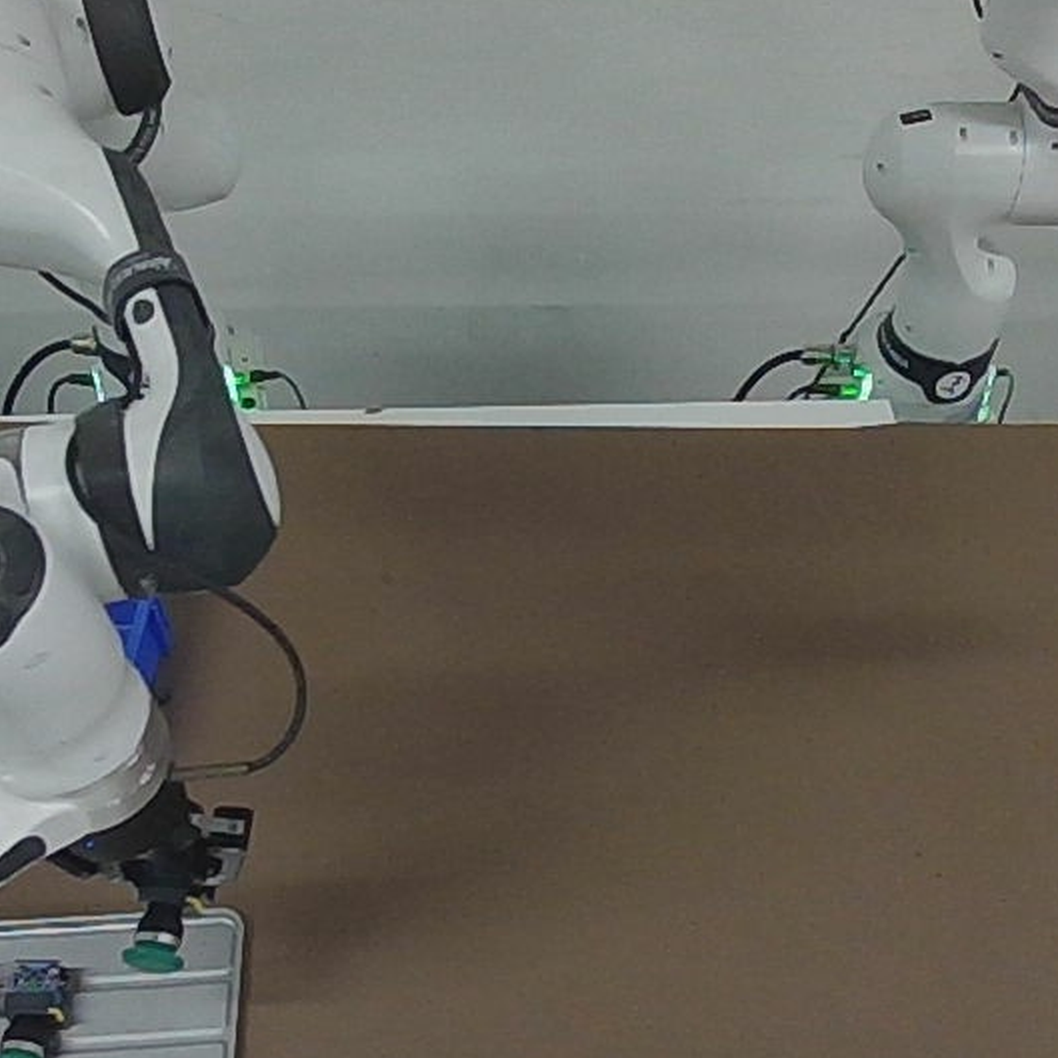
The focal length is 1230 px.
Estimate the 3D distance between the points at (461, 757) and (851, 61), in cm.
113.3
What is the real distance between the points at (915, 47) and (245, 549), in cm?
136.6
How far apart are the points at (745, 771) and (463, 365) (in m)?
1.154
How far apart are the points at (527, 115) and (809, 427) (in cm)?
68.1
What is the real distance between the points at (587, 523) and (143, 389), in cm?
61.3
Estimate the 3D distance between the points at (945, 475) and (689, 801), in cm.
45.6
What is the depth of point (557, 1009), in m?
0.897
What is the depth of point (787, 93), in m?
1.623
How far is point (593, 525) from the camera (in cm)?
117.0
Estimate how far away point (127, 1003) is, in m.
0.886
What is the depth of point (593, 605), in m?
1.113
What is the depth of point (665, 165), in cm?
170.0
